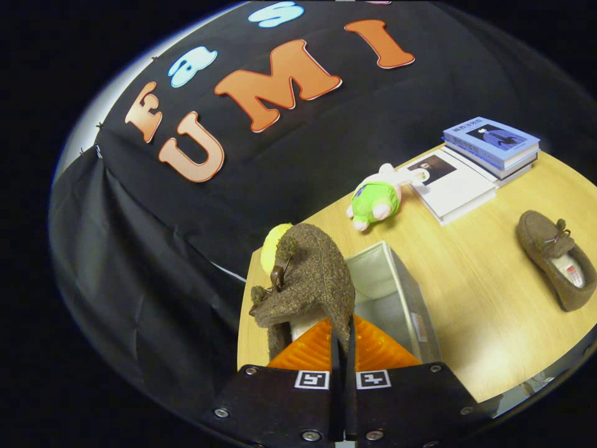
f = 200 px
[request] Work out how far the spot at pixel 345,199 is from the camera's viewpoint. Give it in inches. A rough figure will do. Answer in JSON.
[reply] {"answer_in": 27}
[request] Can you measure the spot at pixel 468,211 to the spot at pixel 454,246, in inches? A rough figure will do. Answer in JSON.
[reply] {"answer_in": 4}
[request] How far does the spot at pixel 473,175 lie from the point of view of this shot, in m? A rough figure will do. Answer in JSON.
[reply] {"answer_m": 0.33}
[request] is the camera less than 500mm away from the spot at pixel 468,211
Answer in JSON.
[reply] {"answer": true}
